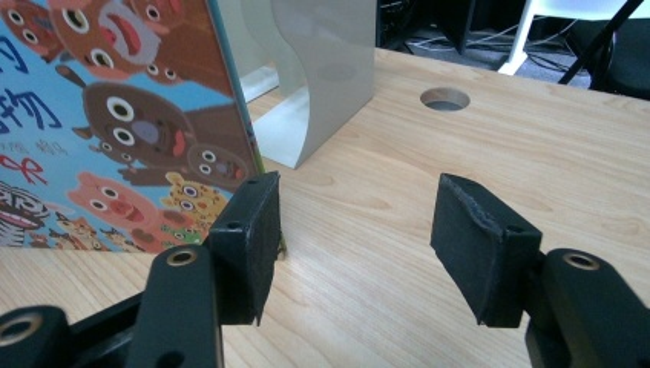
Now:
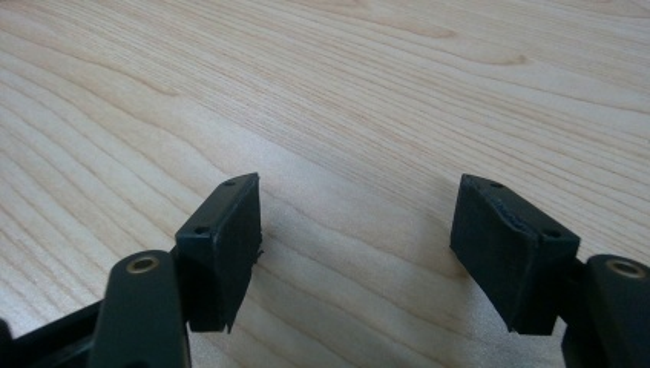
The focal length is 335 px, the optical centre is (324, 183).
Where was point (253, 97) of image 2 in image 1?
[361, 311]
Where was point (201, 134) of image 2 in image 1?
[326, 342]
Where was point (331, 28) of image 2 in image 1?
[413, 249]
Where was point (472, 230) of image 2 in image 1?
on the gripper
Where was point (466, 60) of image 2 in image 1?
hidden
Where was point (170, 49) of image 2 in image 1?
[298, 262]
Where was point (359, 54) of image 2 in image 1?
[436, 275]
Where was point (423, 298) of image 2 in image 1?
out of view
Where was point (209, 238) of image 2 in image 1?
on the gripper
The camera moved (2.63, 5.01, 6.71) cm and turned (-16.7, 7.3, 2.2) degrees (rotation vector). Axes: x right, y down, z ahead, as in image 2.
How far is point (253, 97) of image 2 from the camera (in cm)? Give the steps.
In image 1: (361, 311)
Lens distortion: small
Corrected for the turn = (361, 311) rotated by (16.7, -7.3, -2.2) degrees = (320, 207)
Shift in y = 207 - 97 = 110 px
Pixels from centre = 207 - 183 = 24 px
Depth = (focal length × move down - pixels from centre × move ahead) / shift = (335 × 5.01 - 24 × 6.71) / 110 = (1678.35 - 161.04) / 110 = 1517.31 / 110 = 13.8 cm
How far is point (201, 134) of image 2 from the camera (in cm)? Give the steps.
In image 1: (326, 342)
Lens distortion: small
Corrected for the turn = (326, 342) rotated by (16.7, -7.3, -2.2) degrees = (288, 235)
Shift in y = 235 - 134 = 101 px
Pixels from centre = 235 - 183 = 52 px
Depth = (focal length × move down - pixels from centre × move ahead) / shift = (335 × 5.01 - 52 × 6.71) / 101 = (1678.35 - 348.92) / 101 = 1329.43 / 101 = 13.2 cm
